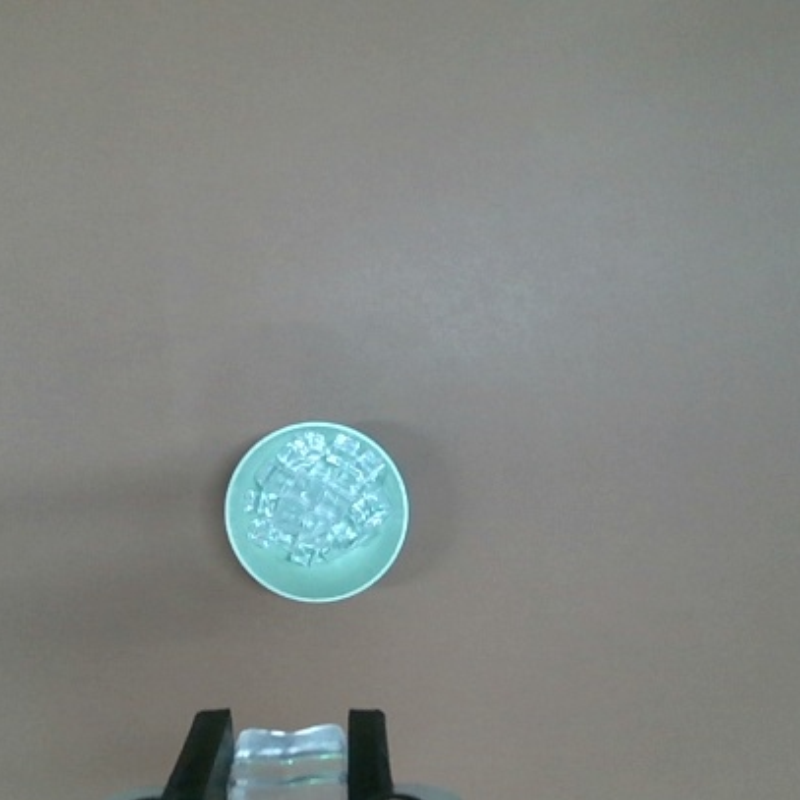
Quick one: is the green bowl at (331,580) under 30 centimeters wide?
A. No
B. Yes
B.
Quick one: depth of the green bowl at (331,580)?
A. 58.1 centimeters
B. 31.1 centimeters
A.
